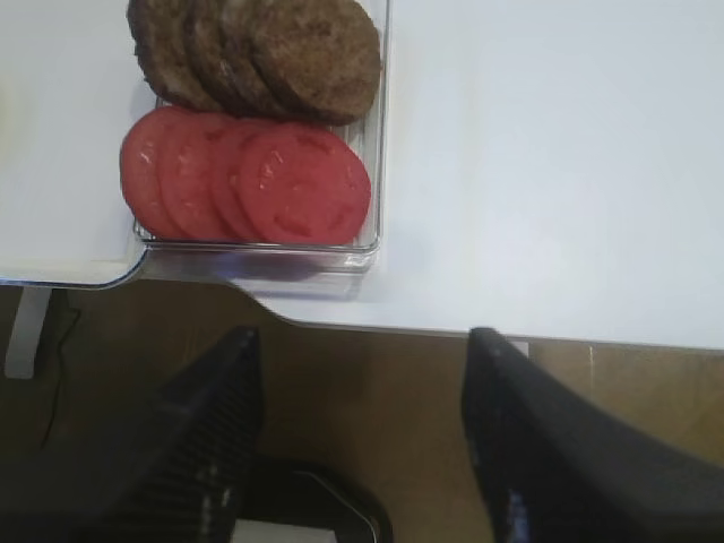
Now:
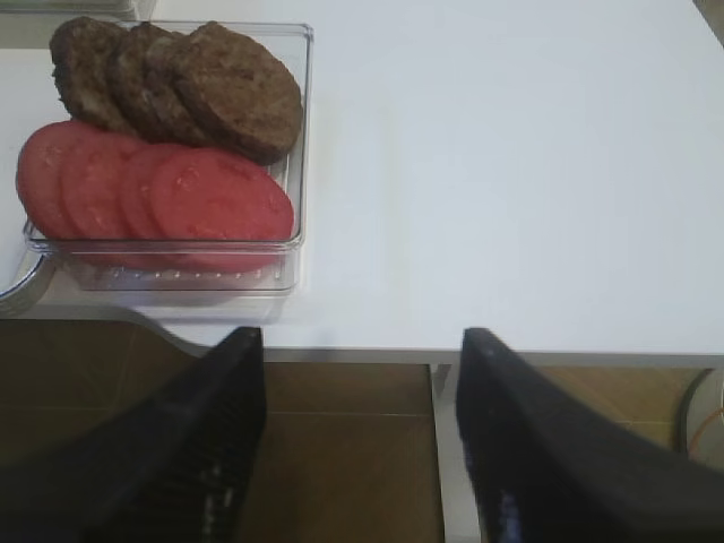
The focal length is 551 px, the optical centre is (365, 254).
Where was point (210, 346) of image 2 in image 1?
[298, 320]
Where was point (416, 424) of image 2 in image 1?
hidden
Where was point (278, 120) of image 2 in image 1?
[356, 82]
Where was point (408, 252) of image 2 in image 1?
[483, 229]
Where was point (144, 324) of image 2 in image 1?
[239, 291]
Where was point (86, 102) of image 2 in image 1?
[170, 82]
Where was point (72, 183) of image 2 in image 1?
[169, 180]
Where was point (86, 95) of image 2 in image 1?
[169, 74]
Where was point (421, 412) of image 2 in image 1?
hidden
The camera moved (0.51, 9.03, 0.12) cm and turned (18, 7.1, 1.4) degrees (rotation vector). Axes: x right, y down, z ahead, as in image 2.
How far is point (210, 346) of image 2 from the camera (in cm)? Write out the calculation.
Match in image 1: (298, 320)
Lens distortion: small
Corrected for the turn = (298, 320) rotated by (-18, -7.1, -1.4) degrees = (221, 516)
Shift in y = 516 - 346 = 170 px
Pixels from centre = 516 - 254 = 262 px
Depth = (focal length · move down - pixels from centre · move ahead) / shift = (551 · 9.03 - 262 · 0.12) / 170 = (4975.53 - 31.44) / 170 = 4944.09 / 170 = 29.1 cm
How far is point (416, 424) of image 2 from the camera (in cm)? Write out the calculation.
Match in image 1: hidden, so can't triangulate
Depth ≈ 105.6 cm
